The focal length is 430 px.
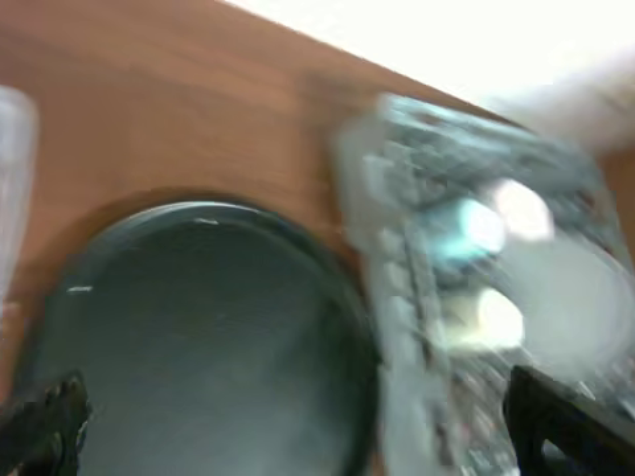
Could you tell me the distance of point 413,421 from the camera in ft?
1.510

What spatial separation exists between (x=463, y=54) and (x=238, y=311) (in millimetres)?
542

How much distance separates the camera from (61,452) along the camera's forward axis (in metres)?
0.083

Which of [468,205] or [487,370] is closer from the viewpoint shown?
[468,205]

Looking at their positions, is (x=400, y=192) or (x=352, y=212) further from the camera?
(x=352, y=212)

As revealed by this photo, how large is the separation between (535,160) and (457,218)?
0.944 feet

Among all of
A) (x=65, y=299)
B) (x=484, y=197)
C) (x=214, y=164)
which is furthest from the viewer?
(x=484, y=197)

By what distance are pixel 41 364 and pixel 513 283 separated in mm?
560

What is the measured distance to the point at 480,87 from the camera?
77.2 cm

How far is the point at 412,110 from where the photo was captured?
0.537m

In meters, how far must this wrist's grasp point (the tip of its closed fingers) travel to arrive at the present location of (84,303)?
0.338

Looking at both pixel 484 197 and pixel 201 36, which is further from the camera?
pixel 484 197

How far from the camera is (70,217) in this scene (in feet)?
1.255

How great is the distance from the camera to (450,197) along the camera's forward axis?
22.42 inches

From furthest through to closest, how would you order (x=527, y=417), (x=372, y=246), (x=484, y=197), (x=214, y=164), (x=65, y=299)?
(x=484, y=197)
(x=372, y=246)
(x=214, y=164)
(x=65, y=299)
(x=527, y=417)

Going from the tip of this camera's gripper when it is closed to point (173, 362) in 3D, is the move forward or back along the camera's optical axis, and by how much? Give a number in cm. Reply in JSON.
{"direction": "forward", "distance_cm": 29.8}

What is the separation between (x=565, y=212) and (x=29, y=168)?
2.500 ft

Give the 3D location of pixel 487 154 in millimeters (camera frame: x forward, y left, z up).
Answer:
(664, -258, 128)

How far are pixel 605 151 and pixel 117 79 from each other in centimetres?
102.1

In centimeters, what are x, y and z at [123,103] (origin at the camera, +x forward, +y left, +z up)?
(44.2, 20.4, 14.1)

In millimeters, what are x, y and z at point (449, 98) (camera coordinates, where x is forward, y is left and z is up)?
(772, -233, 248)

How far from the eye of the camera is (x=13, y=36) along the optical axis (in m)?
0.401

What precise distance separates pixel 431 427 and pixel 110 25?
21.72 inches

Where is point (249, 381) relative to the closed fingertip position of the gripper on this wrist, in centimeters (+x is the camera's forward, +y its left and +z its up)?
(33.2, 6.3, -11.0)

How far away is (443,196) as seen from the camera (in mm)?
572

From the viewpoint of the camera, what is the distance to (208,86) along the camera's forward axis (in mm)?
506

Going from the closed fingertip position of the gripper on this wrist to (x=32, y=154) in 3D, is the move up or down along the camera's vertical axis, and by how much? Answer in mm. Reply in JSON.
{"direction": "up", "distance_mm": 111}
